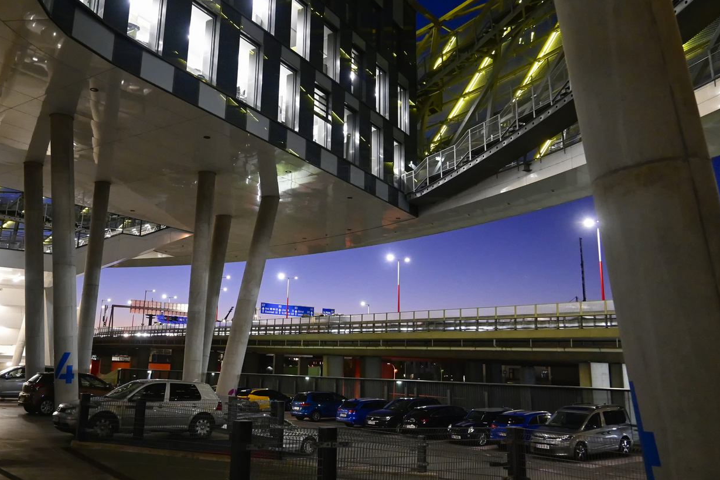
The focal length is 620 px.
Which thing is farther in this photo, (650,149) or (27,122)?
(27,122)

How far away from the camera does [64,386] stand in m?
21.6

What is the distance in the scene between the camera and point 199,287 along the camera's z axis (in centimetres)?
2790

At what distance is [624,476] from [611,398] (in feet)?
42.8

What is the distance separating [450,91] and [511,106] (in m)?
35.0

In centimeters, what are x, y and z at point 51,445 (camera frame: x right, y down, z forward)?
(-758, 505, 1493)

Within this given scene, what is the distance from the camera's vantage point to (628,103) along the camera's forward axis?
201 inches

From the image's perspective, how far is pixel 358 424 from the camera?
2822 cm

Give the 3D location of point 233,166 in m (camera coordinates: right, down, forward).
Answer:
(-5.50, -3.19, 26.35)

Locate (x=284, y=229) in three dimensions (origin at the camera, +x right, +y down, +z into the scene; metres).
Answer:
(-4.89, -0.67, 39.53)

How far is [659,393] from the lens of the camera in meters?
4.88

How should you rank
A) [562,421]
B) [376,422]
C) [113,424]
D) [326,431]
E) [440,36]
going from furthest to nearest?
[440,36] → [376,422] → [562,421] → [113,424] → [326,431]

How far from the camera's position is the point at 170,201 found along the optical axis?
33.3m

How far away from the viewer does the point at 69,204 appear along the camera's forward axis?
2212 centimetres

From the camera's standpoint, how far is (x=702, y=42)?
73.2 feet

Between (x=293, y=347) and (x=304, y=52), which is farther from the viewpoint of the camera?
(x=293, y=347)

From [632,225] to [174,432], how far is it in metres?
13.6

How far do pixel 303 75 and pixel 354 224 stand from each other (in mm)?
11844

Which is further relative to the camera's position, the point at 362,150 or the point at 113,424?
the point at 362,150

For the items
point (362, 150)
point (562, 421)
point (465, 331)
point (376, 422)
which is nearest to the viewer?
point (562, 421)

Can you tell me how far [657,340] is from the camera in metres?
4.90

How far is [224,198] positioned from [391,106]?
11.3 m

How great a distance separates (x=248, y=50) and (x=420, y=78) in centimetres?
2663
